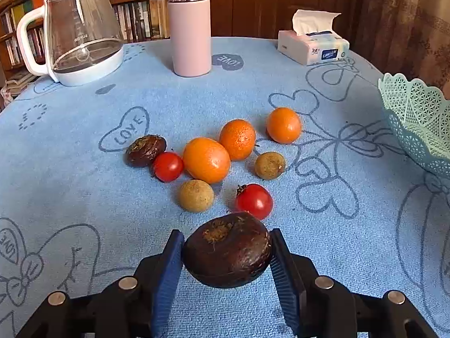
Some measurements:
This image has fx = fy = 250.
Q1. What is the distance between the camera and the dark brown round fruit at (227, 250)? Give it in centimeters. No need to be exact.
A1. 10 cm

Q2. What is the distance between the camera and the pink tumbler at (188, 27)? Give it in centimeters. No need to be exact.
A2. 32 cm

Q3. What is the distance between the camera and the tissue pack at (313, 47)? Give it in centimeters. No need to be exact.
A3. 39 cm

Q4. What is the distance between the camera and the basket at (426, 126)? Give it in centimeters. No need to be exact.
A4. 30 cm

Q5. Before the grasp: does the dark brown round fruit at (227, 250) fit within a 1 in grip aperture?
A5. nope

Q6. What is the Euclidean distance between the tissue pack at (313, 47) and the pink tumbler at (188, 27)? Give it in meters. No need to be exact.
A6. 0.23 m

